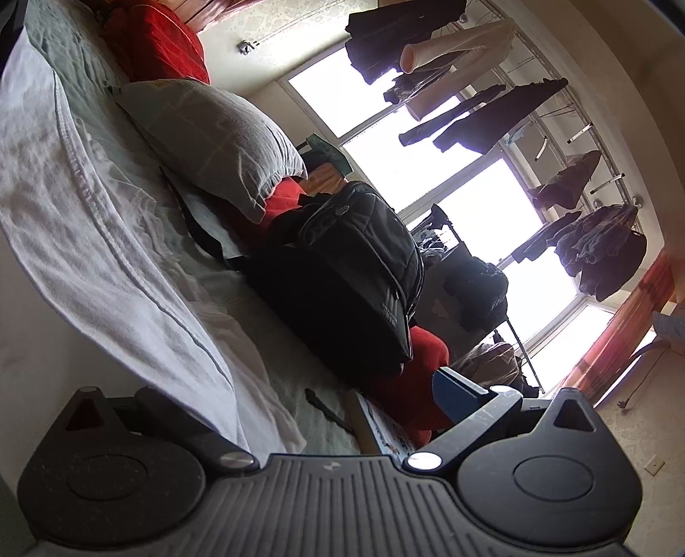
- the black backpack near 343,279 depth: 19in
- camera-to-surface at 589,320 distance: 85in
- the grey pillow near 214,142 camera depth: 21in
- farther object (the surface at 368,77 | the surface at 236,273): the surface at 368,77
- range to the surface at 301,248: 18in
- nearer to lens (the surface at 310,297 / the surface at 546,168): the surface at 310,297
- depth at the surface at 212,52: 58in
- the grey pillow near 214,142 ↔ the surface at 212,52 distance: 64in
